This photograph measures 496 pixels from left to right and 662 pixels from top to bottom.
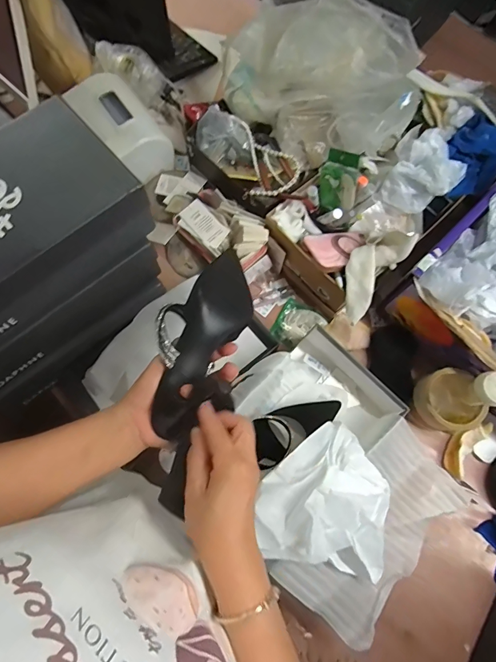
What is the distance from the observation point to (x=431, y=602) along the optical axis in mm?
577

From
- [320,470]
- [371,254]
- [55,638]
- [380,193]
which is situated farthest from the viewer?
[380,193]

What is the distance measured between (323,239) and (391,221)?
0.124 metres

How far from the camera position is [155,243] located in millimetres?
673

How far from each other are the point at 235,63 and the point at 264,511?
685mm

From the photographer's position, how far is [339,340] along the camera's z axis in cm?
65.5

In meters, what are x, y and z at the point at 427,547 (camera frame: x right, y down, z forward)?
(0.258, 0.311, 0.583)

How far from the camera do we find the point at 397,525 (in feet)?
1.789

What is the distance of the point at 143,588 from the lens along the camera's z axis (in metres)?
0.272

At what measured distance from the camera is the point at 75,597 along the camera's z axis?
0.225m

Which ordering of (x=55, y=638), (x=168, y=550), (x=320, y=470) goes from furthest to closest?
(x=320, y=470) > (x=168, y=550) > (x=55, y=638)

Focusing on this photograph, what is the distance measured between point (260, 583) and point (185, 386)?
0.578ft

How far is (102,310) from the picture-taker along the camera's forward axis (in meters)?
0.551

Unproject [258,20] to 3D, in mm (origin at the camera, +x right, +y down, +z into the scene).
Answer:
(18, -540, 650)

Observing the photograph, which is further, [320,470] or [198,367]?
[320,470]

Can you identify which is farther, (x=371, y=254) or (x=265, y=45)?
(x=265, y=45)

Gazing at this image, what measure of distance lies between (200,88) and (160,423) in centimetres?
74.2

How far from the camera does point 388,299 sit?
2.036 ft

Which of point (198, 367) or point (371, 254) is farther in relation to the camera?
point (371, 254)

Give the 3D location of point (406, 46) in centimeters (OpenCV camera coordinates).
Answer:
(23.4, -42.1, 56.4)

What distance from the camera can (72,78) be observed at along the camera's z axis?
26.96 inches

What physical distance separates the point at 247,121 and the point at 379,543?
671mm

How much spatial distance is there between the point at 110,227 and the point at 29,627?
36.8 cm
